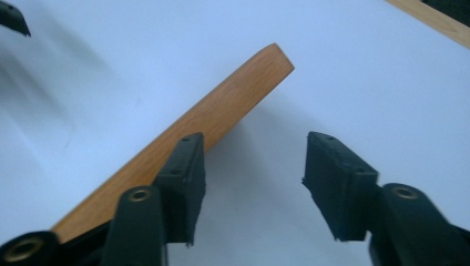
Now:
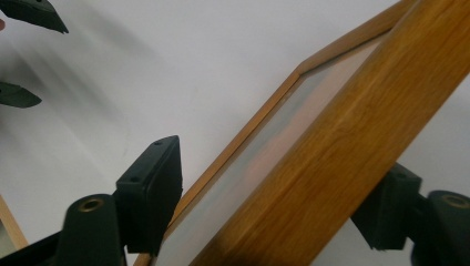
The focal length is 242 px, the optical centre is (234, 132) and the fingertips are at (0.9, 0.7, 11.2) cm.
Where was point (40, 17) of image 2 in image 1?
[9, 20]
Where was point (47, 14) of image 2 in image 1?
[15, 20]
